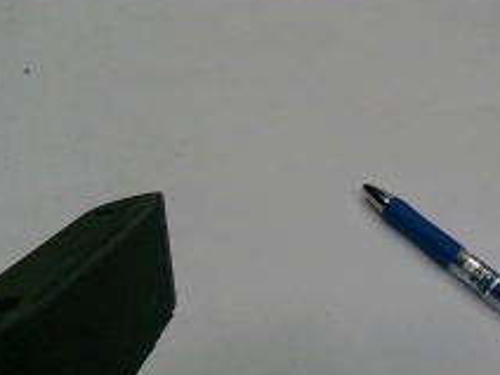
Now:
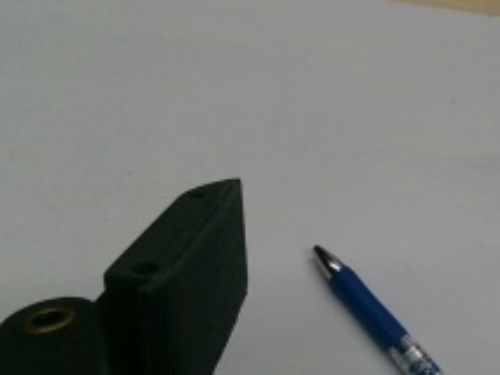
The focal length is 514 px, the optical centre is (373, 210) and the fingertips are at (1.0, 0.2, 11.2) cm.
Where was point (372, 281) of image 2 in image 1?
[422, 208]
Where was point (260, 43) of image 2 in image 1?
[284, 31]
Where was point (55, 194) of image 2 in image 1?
[123, 164]
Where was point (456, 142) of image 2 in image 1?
[478, 95]
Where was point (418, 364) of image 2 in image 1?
[478, 272]
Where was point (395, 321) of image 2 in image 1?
[449, 239]
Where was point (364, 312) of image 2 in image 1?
[419, 236]
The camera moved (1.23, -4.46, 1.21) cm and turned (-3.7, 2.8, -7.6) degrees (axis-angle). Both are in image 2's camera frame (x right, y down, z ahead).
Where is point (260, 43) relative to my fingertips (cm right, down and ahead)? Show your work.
Match in image 1: (284, 31)
Lens distortion: small
With the camera's turn undone = (284, 31) rotated by (3.7, -2.8, 7.6) degrees = (283, -21)
Disparity in y = -21 - 43 = -64 px
Pixels from centre = -21 - 210 = -231 px
Depth = (focal length * move down - pixels from centre * move ahead) / disparity = (514 * (-4.46) - (-231) * 1.21) / (-64) = (-2292.44 - (-279.51)) / (-64) = -2012.93 / (-64) = 31.5 cm
Right of the camera = (x - centre x) * depth / focal length = (260 - 373) * 31.5 / 514 = -6.9 cm
Down from the camera = (y - centre y) * depth / focal length = (43 - 210) * 31.5 / 514 = -10.2 cm
From the fingertips = (right, down, depth) - fingertips = (-6.9, -10.2, 31.5) - (1.0, 0.2, 11.2) = (-7.9, -10.4, 20.3) cm
Between the fingers? no
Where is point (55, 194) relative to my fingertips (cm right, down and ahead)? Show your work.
Match in image 1: (123, 164)
Lens distortion: small
With the camera's turn undone = (123, 164) rotated by (3.7, -2.8, 7.6) degrees = (99, 93)
Disparity in y = 93 - 194 = -101 px
Pixels from centre = 93 - 210 = -117 px
Depth = (focal length * move down - pixels from centre * move ahead) / disparity = (514 * (-4.46) - (-117) * 1.21) / (-101) = (-2292.44 - (-141.57)) / (-101) = -2150.87 / (-101) = 21.3 cm
Right of the camera = (x - centre x) * depth / focal length = (55 - 373) * 21.3 / 514 = -13.2 cm
Down from the camera = (y - centre y) * depth / focal length = (194 - 210) * 21.3 / 514 = -0.7 cm
From the fingertips = (right, down, depth) - fingertips = (-13.2, -0.7, 21.3) - (1.0, 0.2, 11.2) = (-14.2, -0.9, 10.1) cm
Between the fingers? no
